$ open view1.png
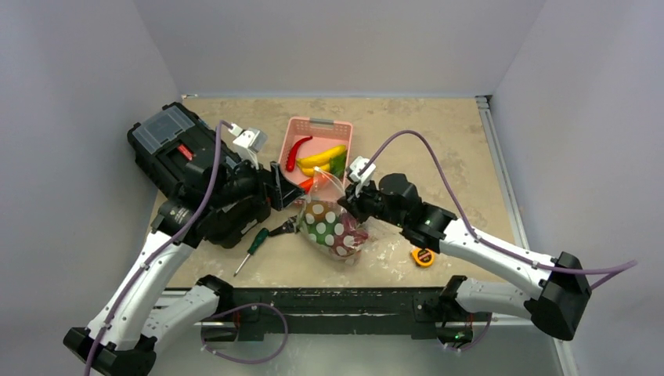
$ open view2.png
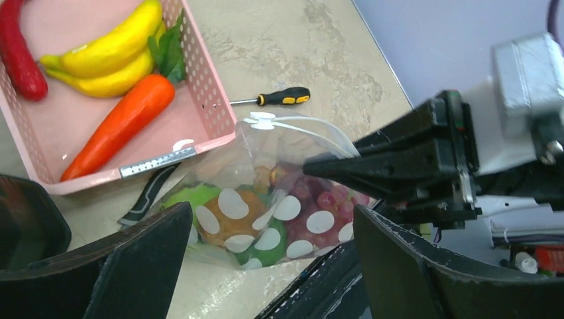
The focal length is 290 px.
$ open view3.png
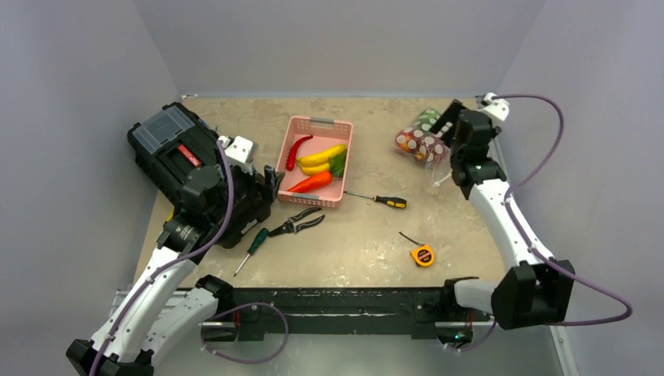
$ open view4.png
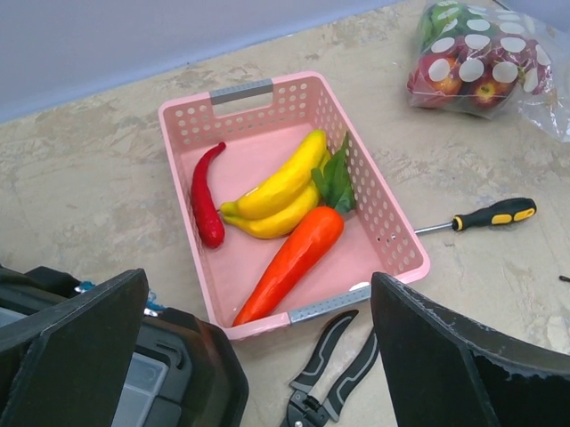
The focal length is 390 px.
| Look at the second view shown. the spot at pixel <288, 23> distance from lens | 58.1cm |
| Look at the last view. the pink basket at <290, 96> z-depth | 50.4cm |
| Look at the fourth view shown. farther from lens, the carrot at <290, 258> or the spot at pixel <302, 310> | the carrot at <290, 258> |
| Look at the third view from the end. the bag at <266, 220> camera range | 27.2cm |
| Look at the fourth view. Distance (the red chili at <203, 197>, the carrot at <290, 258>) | 13.2cm |
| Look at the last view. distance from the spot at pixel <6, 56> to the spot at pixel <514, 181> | 70.3cm |
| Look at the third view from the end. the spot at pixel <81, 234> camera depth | 32.0cm |
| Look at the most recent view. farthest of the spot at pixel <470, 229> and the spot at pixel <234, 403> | the spot at pixel <470, 229> |
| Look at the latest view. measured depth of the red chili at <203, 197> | 45.6cm |
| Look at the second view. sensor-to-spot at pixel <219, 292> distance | 38.1cm |
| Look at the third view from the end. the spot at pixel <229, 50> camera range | 49.0cm |
